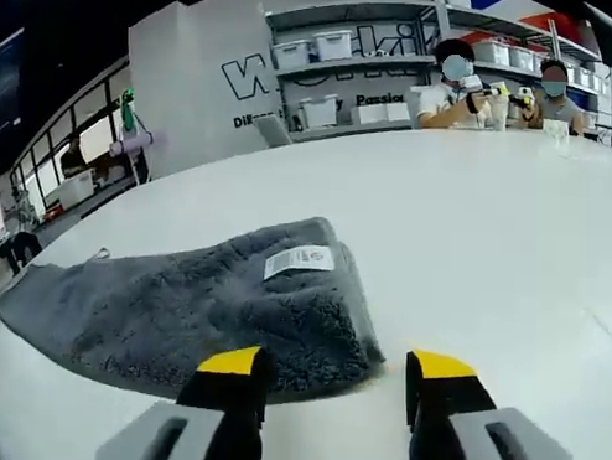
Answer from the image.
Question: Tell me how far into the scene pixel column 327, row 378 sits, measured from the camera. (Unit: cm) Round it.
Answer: around 12 centimetres

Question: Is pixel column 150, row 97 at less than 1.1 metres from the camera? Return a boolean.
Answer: false

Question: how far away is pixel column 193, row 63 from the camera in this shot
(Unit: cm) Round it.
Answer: around 175 centimetres

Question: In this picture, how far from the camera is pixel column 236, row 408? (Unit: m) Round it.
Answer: around 0.07 metres

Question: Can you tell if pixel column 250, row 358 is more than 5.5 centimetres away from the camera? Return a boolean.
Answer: true

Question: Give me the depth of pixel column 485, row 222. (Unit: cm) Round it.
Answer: around 24 centimetres

